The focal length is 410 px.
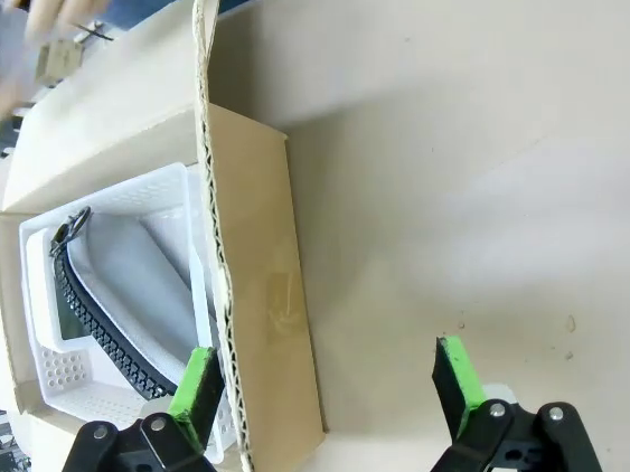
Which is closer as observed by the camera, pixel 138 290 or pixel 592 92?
pixel 592 92

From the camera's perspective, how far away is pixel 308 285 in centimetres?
31.0

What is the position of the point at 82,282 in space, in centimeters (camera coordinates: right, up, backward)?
(-18.5, -3.7, -28.3)

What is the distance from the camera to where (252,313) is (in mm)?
247

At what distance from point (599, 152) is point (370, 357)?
0.218 meters

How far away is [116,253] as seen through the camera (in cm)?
32.1

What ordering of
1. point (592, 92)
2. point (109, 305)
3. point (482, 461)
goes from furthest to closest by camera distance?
point (109, 305) > point (592, 92) > point (482, 461)

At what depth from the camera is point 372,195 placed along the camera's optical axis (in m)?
0.286

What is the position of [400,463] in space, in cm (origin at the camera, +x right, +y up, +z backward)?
(6.7, -17.8, -27.7)

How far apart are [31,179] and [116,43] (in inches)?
6.67

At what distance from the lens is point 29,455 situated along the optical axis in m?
0.595

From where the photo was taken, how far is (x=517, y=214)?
0.795ft

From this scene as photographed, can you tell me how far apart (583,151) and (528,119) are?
43 mm

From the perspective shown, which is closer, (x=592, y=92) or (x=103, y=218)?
(x=592, y=92)

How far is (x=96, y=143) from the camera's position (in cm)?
28.7

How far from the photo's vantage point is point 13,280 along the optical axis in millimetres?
390

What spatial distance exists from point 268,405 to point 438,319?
0.421ft

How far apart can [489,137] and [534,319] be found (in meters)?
0.126

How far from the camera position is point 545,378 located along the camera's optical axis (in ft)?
0.761

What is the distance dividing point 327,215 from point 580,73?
0.703 ft

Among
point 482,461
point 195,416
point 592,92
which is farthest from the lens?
point 592,92

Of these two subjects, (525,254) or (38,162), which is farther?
(38,162)

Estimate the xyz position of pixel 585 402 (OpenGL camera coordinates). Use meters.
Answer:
(0.188, -0.114, -0.218)
